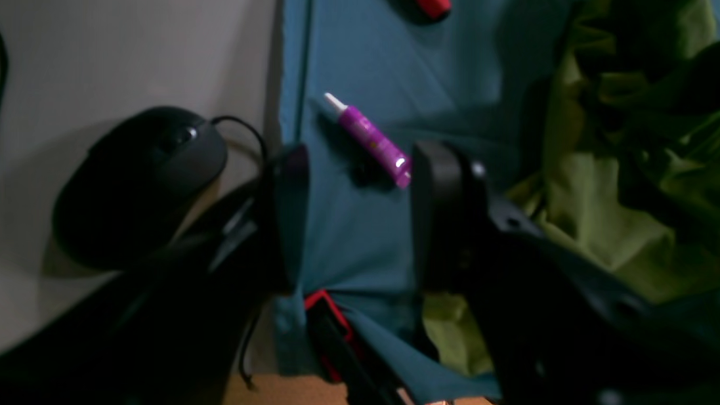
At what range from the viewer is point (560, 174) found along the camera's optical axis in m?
0.259

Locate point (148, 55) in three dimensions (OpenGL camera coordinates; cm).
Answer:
(-14.5, 10.1, -24.6)

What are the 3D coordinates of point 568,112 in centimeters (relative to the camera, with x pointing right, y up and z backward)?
(16.2, 7.0, -27.0)

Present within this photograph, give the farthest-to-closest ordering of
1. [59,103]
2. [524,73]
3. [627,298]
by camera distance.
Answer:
[524,73], [59,103], [627,298]

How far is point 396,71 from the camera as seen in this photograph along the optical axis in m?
0.273

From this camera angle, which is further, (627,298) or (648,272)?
(648,272)

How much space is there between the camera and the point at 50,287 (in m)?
0.221

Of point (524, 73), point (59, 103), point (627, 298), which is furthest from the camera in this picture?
point (524, 73)

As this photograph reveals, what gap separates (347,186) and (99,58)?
187 millimetres

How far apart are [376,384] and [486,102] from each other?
21.9 cm

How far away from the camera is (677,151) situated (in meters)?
0.266

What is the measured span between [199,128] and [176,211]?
2.06 inches

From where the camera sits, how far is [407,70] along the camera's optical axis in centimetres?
27.4

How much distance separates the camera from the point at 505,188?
0.273 m

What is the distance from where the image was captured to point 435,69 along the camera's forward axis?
278 millimetres

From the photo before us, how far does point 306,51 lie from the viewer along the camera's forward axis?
0.261 metres

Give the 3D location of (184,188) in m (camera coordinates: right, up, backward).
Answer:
(-0.104, 0.008, -0.215)

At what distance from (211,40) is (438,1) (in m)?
0.171

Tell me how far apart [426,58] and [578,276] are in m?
0.250

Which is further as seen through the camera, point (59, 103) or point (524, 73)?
point (524, 73)

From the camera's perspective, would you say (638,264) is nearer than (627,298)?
No

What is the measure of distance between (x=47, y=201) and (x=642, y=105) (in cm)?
41.4

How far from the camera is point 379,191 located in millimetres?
256
